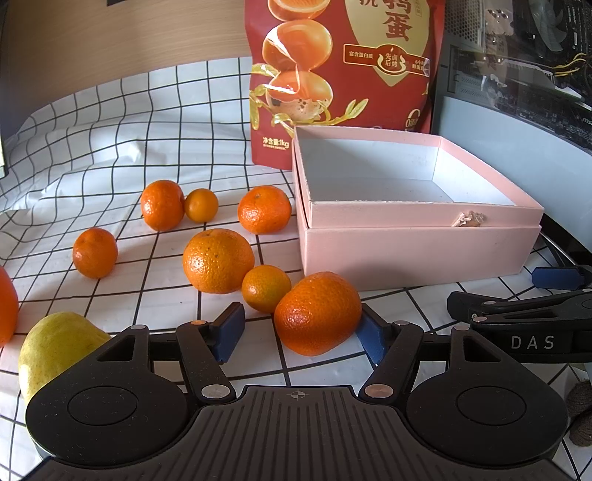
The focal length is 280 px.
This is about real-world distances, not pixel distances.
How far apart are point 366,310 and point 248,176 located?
0.27 m

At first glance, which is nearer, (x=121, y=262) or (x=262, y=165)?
(x=121, y=262)

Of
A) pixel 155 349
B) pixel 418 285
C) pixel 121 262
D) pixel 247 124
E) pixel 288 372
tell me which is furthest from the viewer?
pixel 247 124

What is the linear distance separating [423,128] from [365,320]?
0.32 metres

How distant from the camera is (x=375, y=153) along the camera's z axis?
32.1 cm

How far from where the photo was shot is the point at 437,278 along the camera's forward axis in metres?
0.18

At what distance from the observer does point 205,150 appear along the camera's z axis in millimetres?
355

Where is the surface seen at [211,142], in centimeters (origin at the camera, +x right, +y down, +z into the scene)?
(-11.9, -14.3, 35.8)

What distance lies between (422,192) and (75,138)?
19.48 inches

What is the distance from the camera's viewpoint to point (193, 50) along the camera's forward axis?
316 millimetres

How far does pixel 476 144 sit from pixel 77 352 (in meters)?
0.43

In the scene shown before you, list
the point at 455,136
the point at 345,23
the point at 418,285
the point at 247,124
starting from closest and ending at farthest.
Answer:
the point at 418,285 → the point at 345,23 → the point at 455,136 → the point at 247,124

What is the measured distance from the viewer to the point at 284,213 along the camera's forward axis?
0.23 meters

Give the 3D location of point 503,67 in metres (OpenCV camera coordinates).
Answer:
(0.284, -0.245, 0.239)

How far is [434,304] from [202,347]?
6.20 inches

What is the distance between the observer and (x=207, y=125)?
36.4 centimetres

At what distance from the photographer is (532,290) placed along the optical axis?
0.575ft

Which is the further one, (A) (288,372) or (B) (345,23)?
(B) (345,23)

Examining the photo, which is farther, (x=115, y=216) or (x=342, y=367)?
(x=115, y=216)

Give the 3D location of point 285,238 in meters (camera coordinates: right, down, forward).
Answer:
(-0.010, -0.005, 0.236)

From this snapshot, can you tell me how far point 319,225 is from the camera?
0.16m

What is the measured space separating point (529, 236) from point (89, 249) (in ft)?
1.15

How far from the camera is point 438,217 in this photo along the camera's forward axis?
0.15m
